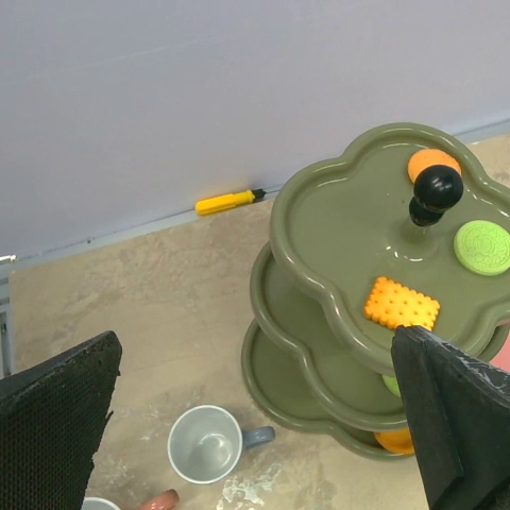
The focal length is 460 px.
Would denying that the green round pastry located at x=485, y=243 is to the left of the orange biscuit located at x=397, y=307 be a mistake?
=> No
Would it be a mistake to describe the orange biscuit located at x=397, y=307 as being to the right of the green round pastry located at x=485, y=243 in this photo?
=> Yes
